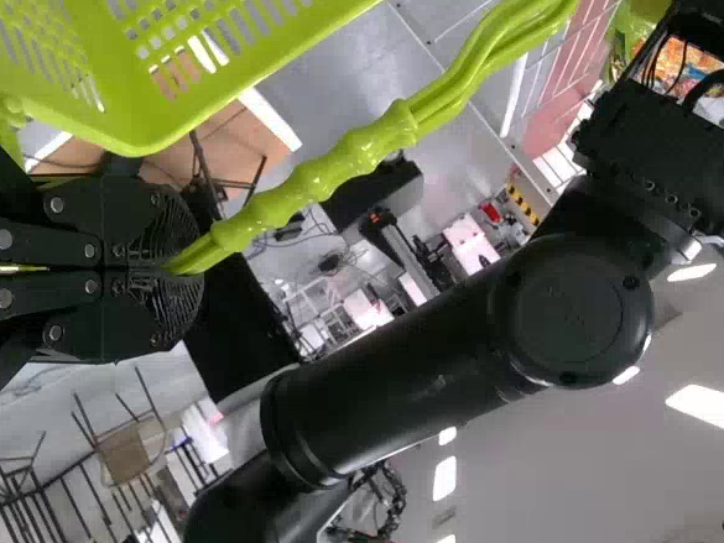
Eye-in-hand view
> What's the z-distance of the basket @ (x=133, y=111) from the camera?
Around 308 mm
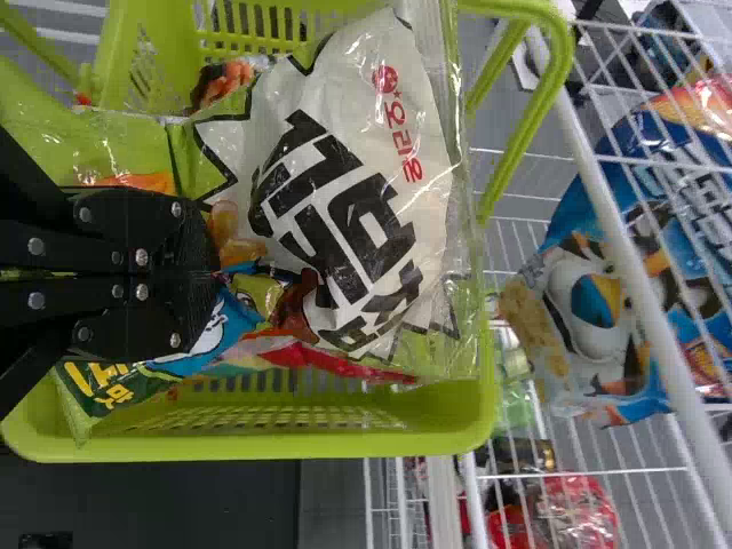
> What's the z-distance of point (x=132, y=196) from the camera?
Around 126 mm
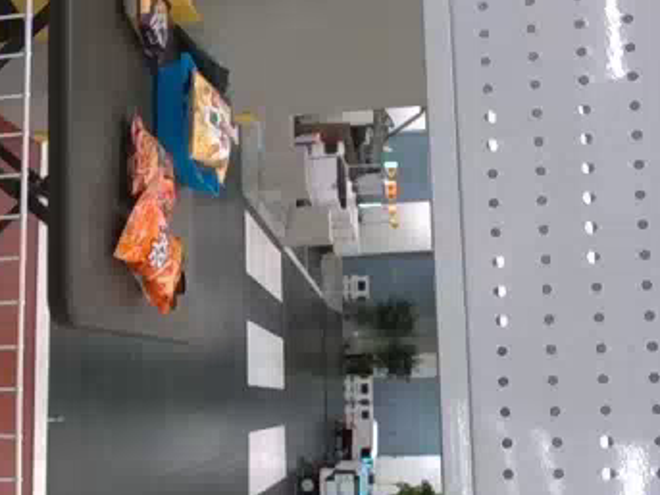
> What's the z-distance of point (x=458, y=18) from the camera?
Around 439 mm
